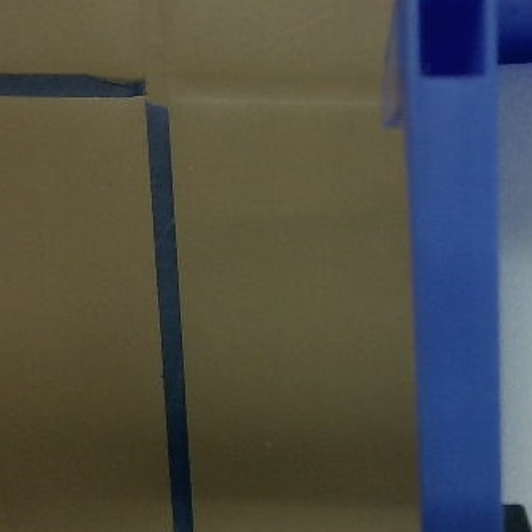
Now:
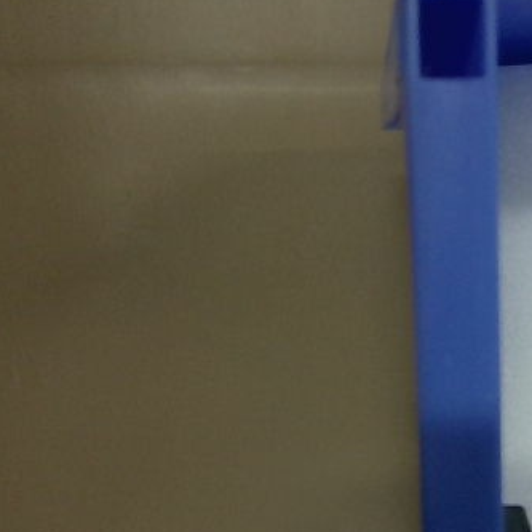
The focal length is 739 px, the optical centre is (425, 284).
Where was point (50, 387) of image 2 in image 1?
out of view
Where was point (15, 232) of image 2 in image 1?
out of view
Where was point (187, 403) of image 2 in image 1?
out of view
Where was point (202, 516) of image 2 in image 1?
out of view
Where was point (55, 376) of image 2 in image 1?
out of view
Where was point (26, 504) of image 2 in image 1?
out of view
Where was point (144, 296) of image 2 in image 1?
out of view
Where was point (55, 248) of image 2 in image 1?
out of view
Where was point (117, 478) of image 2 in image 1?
out of view
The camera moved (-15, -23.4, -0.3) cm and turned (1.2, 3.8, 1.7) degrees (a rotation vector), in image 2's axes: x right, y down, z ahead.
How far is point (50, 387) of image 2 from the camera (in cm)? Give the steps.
Match in image 1: out of view, so can't triangulate
Depth ≈ 30.0 cm
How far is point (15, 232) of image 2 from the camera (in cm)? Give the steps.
Match in image 1: out of view, so can't triangulate
Depth ≈ 28.9 cm
